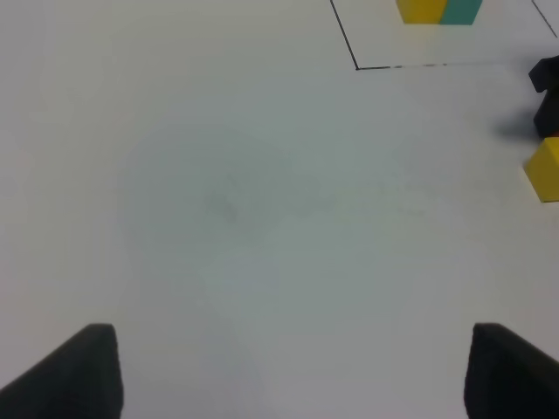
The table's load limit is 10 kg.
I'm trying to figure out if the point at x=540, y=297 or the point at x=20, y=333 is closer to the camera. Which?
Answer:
The point at x=20, y=333, by the look of it.
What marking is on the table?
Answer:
Thin dark lines
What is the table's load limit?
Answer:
The table's load limit is 10 kg.
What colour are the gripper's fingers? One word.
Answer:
Black
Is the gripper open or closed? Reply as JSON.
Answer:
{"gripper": "open"}
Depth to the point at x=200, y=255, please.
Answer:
It's about 38.3 centimeters away.
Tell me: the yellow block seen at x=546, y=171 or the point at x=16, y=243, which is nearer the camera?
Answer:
Looks like the point at x=16, y=243.
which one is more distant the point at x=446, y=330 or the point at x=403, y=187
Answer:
It would be the point at x=403, y=187.
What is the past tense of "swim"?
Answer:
Swam
